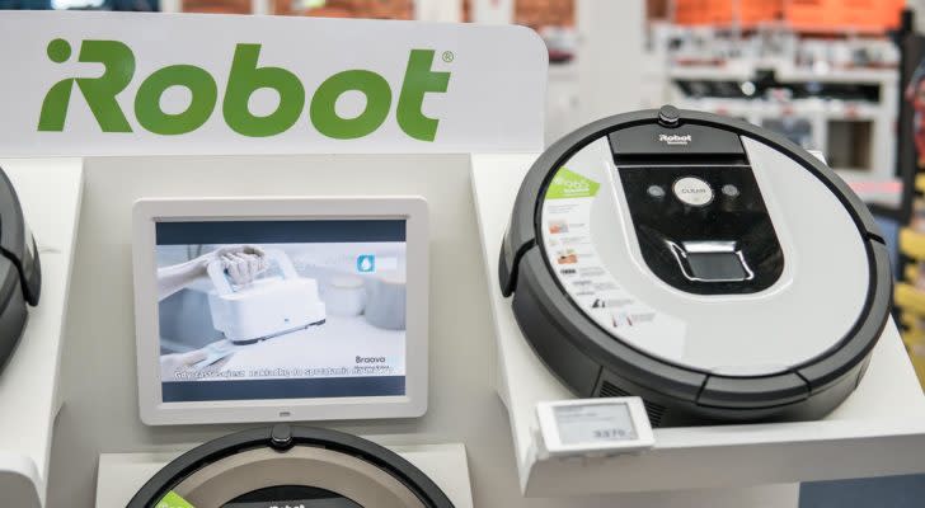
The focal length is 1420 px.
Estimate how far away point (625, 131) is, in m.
1.425
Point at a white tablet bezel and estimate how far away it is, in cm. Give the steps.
Pixel: (280, 212)
Endpoints: (135, 314), (427, 301)
Apparent size = √((427 − 135)² + (314 − 301)²) = 292 px
Real size ≈ 28.8 cm
Depth = focal length × real size ÷ apparent size = 1420 × 28.8 ÷ 292 = 140.1 cm
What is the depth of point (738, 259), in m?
1.329
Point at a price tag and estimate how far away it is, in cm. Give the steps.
Pixel: (595, 427)
Endpoints: (540, 427), (651, 427)
Apparent size = 651 − 540 = 111 px
Real size ≈ 9.3 cm
Depth = focal length × real size ÷ apparent size = 1420 × 9.3 ÷ 111 = 119.0 cm
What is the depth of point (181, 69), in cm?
144.6
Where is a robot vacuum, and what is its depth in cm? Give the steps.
Pixel: (694, 269)
Endpoints: (511, 216), (884, 323)
Apparent size = √((884 − 511)² + (323 − 216)²) = 388 px
Real size ≈ 35.9 cm
Depth = focal length × real size ÷ apparent size = 1420 × 35.9 ÷ 388 = 131.4 cm
